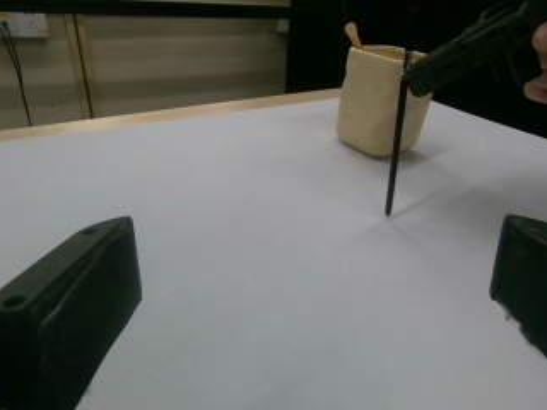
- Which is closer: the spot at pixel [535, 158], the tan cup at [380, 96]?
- the tan cup at [380, 96]
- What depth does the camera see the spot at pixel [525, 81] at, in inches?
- approx. 10.4 inches
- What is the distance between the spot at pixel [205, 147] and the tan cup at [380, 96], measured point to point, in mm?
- approx. 198 millimetres
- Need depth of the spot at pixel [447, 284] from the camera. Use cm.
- approx. 26.0 centimetres
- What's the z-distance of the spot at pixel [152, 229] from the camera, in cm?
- approx. 28.3 centimetres
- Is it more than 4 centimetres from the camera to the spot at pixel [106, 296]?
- yes
